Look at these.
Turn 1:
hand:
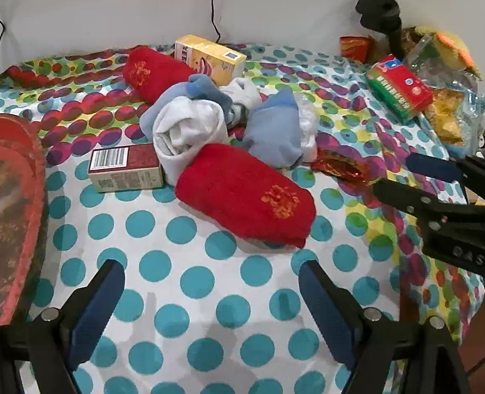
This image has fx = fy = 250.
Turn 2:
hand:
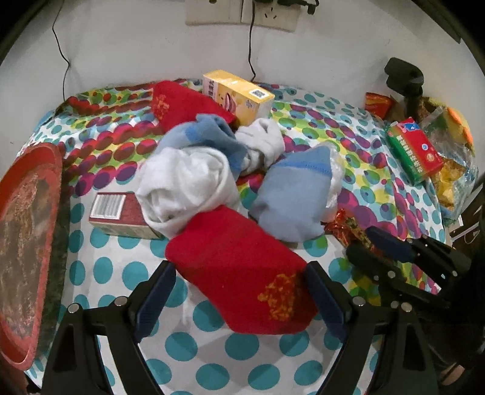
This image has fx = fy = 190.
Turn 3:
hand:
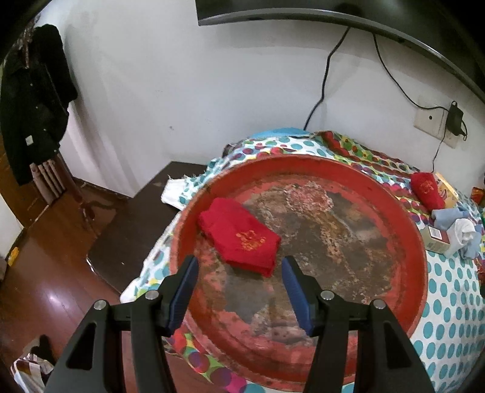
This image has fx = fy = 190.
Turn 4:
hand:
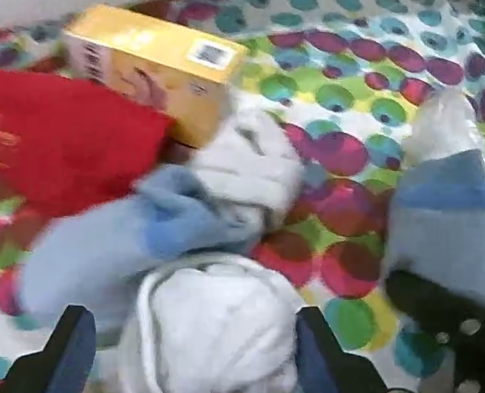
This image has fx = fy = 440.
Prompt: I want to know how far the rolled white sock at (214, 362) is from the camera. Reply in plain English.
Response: Around 10.8 cm.

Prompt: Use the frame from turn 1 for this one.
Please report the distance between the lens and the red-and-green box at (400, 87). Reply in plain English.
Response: Estimated at 31.4 cm.

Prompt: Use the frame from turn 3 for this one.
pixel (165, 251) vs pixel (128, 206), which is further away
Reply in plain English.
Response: Pixel (128, 206) lies farther out.

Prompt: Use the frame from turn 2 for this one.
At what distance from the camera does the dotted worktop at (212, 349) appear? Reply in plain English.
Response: That's 10.6 cm.

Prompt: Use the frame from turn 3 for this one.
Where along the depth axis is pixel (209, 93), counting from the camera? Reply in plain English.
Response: Depth: 45.2 cm.

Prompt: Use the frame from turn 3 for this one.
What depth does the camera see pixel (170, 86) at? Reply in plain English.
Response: About 47.0 cm.

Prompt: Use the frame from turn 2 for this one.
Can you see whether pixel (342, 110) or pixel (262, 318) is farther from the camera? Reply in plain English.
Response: My answer is pixel (342, 110).

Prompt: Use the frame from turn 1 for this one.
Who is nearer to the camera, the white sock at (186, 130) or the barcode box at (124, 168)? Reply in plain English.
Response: the white sock

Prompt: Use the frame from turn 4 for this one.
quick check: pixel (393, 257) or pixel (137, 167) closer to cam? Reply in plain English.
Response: Pretty sure it's pixel (393, 257).

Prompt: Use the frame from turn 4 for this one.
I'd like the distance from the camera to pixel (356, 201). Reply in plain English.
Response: Somewhere near 21.2 cm.

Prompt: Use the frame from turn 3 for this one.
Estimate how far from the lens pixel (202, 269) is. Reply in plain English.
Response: Estimated at 20.8 cm.

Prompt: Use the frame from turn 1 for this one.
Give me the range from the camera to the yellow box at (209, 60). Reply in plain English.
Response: About 25.7 cm from the camera.

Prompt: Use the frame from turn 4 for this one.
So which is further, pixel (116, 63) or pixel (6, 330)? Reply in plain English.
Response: Looks like pixel (116, 63).

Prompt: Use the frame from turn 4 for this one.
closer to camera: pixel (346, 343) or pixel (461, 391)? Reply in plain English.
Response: Pixel (461, 391) is closer.

